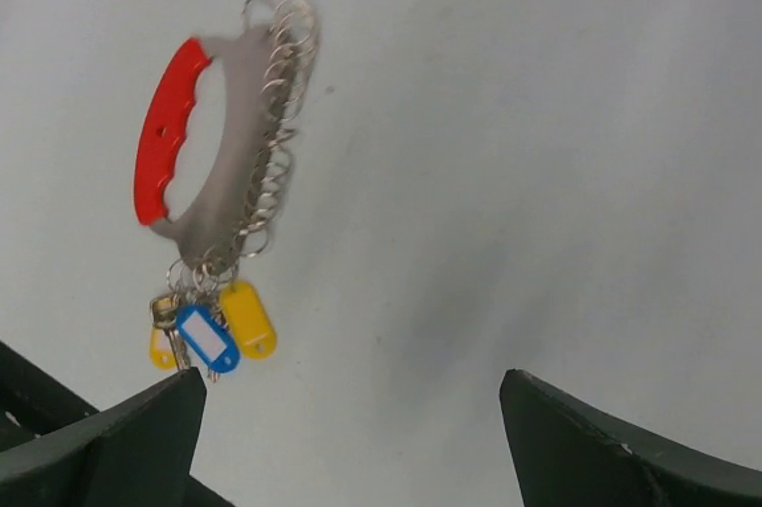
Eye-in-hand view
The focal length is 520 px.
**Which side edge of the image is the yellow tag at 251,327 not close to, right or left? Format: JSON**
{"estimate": "right"}

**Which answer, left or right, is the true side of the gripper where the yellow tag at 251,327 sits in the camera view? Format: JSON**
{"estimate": "left"}

